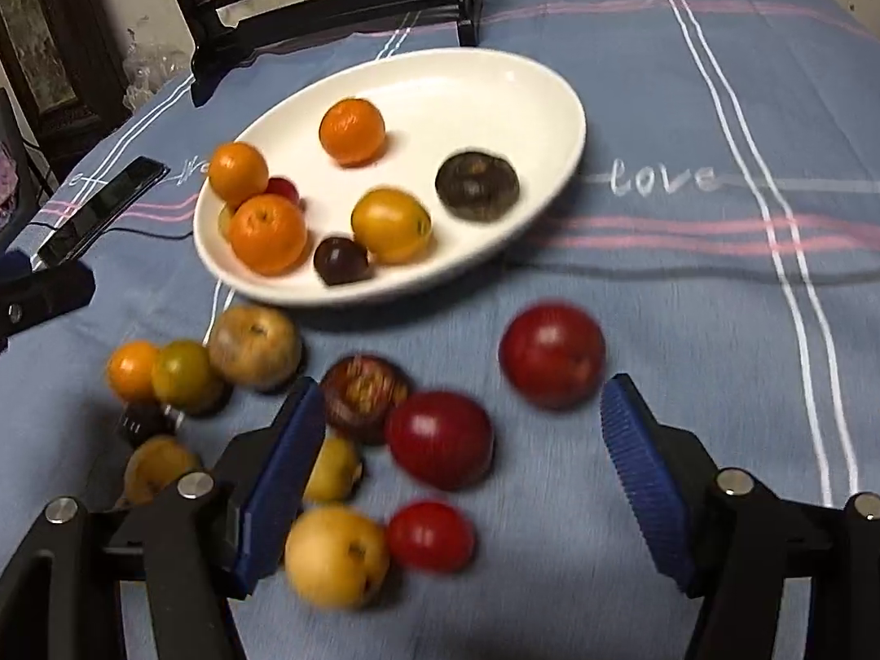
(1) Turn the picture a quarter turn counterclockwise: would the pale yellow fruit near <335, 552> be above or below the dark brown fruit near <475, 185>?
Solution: below
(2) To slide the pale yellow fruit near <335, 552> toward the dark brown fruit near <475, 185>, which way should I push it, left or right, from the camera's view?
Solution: right
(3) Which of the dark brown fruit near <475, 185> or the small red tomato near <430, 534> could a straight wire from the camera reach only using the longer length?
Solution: the dark brown fruit
